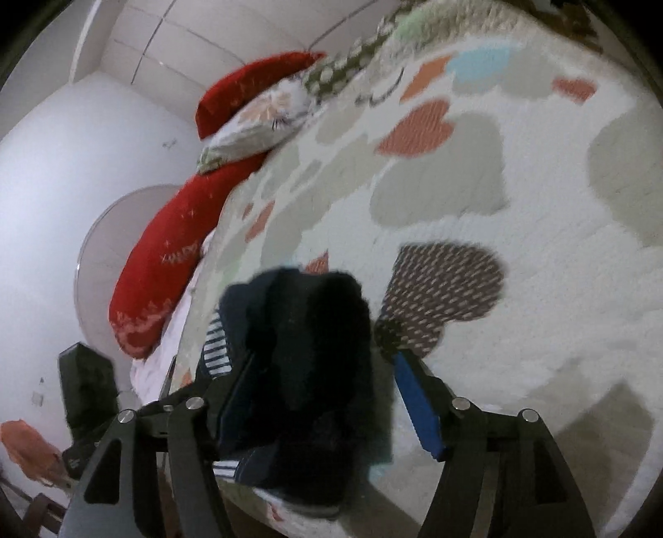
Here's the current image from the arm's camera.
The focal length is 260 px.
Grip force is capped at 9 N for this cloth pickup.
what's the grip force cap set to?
9 N

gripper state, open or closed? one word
Open

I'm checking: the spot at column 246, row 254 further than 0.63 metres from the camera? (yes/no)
No.

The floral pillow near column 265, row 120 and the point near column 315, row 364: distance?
~0.717 metres.

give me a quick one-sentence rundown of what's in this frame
A wrist camera view of a bed with a heart-patterned cover, red and patterned pillows at one end, and a dark folded cloth item with striped parts near the gripper jaws.

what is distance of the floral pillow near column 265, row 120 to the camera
~0.597 metres.

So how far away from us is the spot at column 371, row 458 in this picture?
~0.106 metres.

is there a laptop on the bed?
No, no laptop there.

